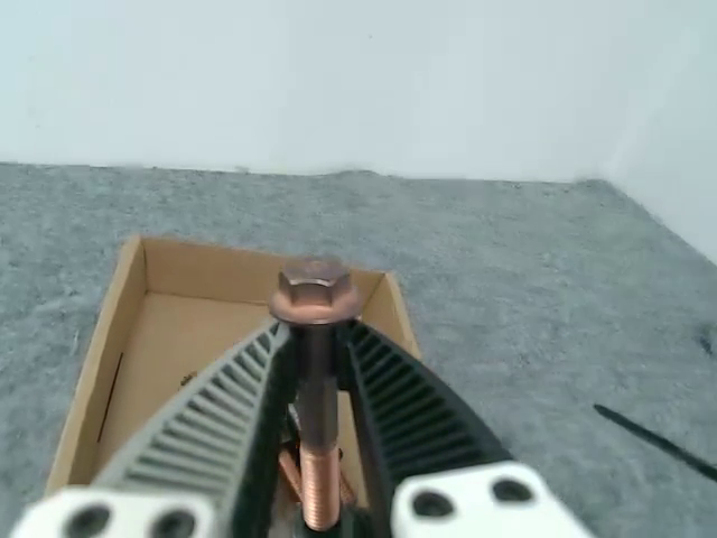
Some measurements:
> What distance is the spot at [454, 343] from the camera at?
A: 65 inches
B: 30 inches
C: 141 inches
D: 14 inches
D
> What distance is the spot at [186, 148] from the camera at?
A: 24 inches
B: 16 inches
B
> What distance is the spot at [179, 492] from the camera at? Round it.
3 inches.
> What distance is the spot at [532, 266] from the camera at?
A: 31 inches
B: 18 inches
B
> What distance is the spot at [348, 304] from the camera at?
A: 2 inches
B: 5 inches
B
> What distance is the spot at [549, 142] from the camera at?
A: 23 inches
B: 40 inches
A
